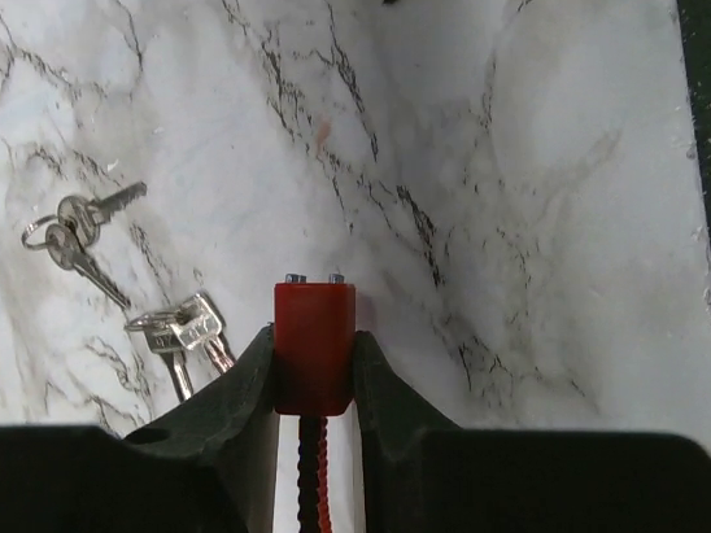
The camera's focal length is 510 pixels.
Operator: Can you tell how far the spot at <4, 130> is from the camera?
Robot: Around 7.7 inches.
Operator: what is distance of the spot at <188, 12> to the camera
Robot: Around 6.2 inches.
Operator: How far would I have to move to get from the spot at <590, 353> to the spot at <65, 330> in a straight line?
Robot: Around 7.9 inches.
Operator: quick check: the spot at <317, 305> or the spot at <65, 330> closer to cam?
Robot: The spot at <317, 305>.
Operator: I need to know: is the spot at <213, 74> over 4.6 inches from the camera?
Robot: Yes.
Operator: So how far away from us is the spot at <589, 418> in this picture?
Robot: Around 5.6 inches.
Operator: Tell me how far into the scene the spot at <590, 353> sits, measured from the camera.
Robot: Around 5.4 inches.
